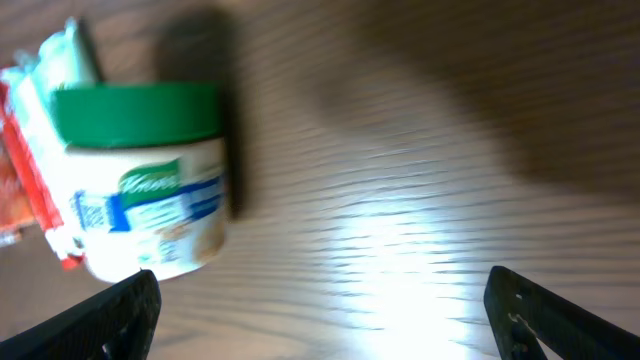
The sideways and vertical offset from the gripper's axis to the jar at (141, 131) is 68 mm to the left and 36 mm up.
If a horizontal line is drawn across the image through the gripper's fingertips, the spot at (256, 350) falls below it.
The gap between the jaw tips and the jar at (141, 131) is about 90 mm.
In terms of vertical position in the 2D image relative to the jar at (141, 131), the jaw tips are further down.
